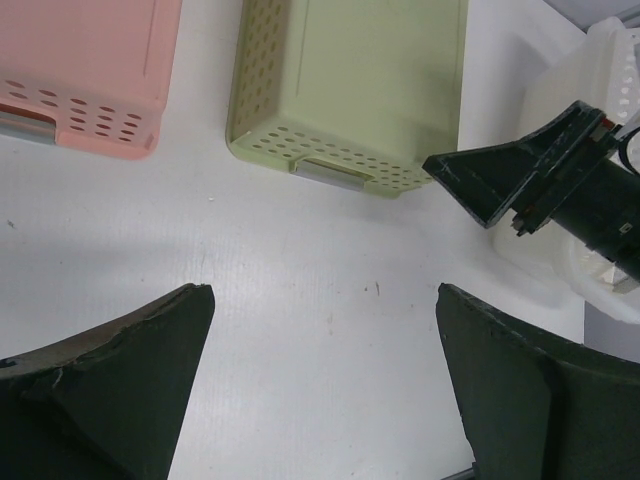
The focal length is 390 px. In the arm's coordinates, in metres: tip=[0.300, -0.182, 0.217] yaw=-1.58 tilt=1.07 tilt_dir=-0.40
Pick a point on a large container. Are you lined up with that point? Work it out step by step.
Large container: at (347, 87)
Where the gripper would land if lowered vertically: (180, 280)
Offset right in the picture ≈ 0.099 m
Offset up in the picture ≈ 0.150 m
Picture right, in the arm's axes = (cos(yaw), sin(yaw)) = (cos(-1.58), sin(-1.58)) = (-0.009, -1.000)
Picture up, in the arm's axes = (-sin(yaw), cos(yaw)) = (1.000, -0.009)
Move = offset right · picture right + offset up · picture up = 0.099 · (-0.009, -1.000) + 0.150 · (1.000, -0.009) = (0.149, -0.100) m
Goal = tip + move = (0.300, -0.182) + (0.149, -0.100) = (0.449, -0.282) m
Length of the move = √(0.149² + (-0.100)²) = 0.179 m
Lined up (within 0.02 m)? 0.179 ≥ 0.02, so no
